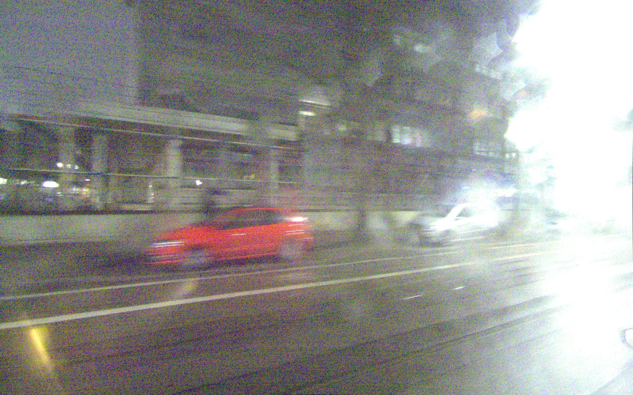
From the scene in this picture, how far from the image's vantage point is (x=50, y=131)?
16536mm

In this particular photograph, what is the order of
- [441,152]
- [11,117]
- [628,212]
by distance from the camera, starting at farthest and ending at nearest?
[441,152]
[628,212]
[11,117]

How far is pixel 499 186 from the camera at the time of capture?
3749 cm

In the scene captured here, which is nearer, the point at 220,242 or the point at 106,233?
the point at 220,242

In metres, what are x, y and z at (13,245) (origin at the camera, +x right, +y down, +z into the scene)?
(-8.76, 1.26, 9.30)

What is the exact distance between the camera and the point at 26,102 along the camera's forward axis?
44.6 feet

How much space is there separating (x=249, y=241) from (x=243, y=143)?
11.8 metres

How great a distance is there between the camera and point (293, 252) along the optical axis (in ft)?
28.7

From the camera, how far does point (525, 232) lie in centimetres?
1497

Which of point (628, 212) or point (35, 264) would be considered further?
point (628, 212)

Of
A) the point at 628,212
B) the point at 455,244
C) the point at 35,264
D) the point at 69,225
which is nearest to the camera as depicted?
the point at 35,264

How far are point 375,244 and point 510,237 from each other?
803cm

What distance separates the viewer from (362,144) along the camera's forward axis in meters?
10.5

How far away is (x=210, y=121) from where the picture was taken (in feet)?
59.9

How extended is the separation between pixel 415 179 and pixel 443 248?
21182 mm

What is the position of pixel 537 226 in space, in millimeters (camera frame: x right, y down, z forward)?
(10694, 1274, 15865)

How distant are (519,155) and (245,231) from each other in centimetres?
1438

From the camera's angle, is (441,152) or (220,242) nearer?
(220,242)

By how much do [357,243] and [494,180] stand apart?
3342cm

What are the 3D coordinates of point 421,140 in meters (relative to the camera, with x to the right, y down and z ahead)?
(9.71, -5.46, 30.84)

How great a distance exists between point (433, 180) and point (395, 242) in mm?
22438

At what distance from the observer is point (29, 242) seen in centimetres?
959

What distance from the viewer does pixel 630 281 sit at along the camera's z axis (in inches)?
243
